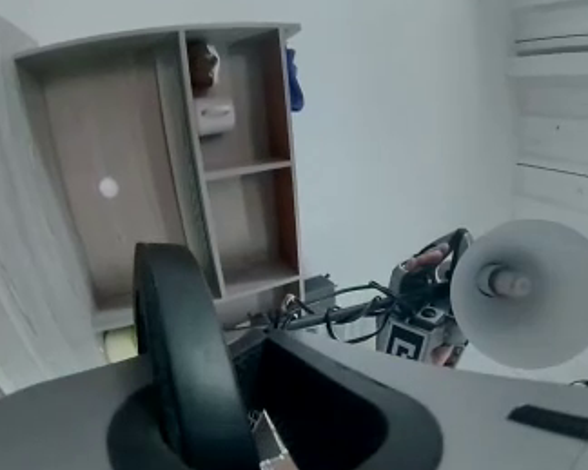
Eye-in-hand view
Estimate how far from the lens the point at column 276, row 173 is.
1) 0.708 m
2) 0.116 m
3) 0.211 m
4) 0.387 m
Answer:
1) 0.708 m
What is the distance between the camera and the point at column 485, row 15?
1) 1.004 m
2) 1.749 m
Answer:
1) 1.004 m
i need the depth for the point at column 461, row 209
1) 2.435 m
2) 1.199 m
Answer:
2) 1.199 m
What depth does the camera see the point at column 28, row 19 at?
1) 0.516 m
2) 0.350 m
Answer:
2) 0.350 m
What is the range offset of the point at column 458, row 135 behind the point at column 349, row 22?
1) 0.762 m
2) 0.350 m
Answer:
2) 0.350 m
